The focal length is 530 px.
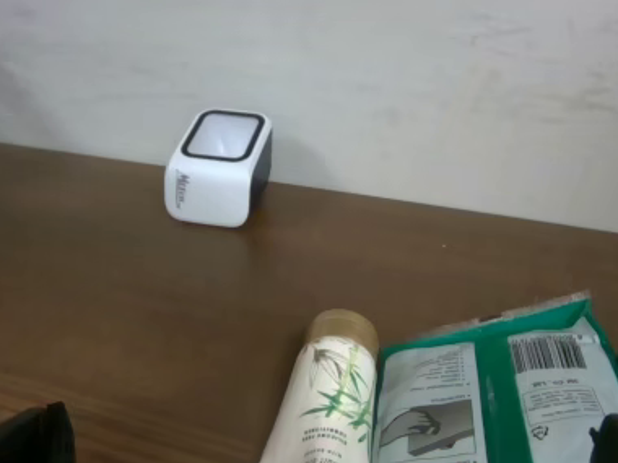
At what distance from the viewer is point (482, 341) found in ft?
1.074

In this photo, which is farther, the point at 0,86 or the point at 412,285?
the point at 0,86

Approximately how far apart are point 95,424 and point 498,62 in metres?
0.492

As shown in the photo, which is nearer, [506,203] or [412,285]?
[412,285]

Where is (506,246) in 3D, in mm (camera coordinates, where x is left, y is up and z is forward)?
(-205, -15, 542)

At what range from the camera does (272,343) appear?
388 mm

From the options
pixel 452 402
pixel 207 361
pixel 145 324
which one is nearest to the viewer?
pixel 452 402

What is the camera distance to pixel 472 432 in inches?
10.33

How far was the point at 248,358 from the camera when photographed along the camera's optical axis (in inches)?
14.67

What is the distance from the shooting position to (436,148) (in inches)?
23.64

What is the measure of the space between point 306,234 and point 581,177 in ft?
1.010

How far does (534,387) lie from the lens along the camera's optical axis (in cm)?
27.6

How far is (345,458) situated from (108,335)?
21.8 cm

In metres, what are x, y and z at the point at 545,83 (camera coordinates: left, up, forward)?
(-0.244, 0.152, 0.540)

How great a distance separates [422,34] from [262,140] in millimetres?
199

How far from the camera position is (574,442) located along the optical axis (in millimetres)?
238

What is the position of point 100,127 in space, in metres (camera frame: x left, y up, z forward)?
(0.277, 0.138, 0.709)

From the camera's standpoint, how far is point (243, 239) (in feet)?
1.739

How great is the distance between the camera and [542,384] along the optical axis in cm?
27.6

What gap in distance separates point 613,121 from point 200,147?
1.405 feet

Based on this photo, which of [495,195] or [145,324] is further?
[495,195]

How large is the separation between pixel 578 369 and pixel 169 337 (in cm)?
27.2

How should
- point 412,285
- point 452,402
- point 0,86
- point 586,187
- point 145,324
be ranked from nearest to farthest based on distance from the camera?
point 452,402, point 145,324, point 412,285, point 586,187, point 0,86
